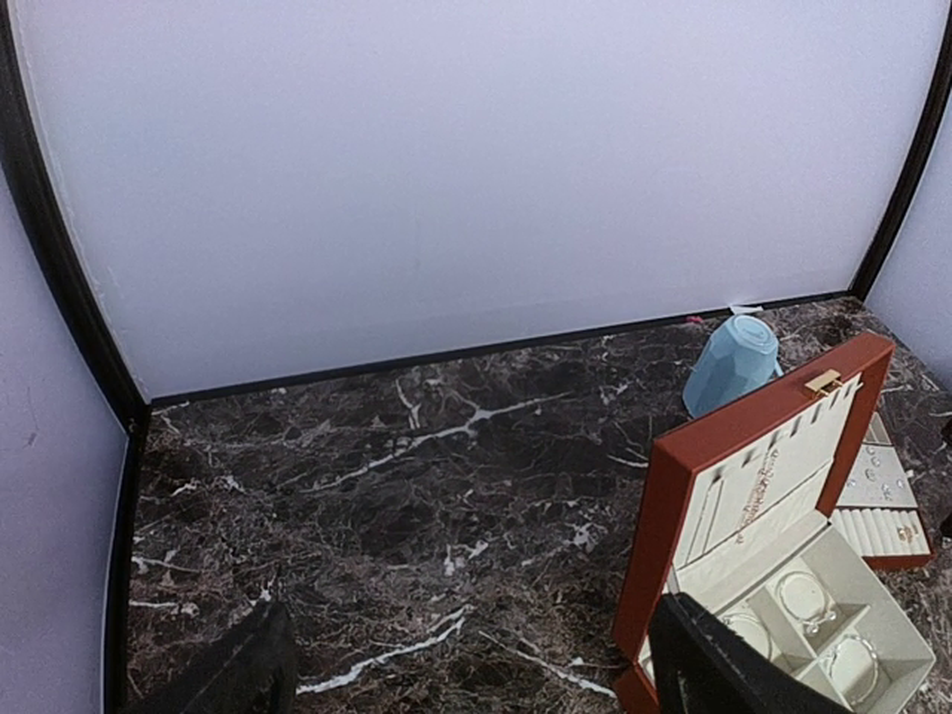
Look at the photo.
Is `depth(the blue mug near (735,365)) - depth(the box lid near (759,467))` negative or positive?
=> Positive.
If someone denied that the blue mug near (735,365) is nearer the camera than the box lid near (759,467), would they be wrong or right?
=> Right.
